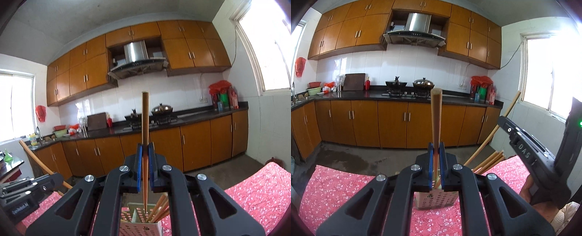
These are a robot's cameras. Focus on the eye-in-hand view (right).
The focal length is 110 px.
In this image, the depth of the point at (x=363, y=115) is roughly 118.2 cm.
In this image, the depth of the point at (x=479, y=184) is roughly 6.5 cm.
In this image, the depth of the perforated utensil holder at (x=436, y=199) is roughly 25.1 cm.
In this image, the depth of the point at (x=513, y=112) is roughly 146.6 cm.
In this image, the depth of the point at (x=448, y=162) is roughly 8.6 cm.
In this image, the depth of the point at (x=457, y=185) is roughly 6.5 cm.
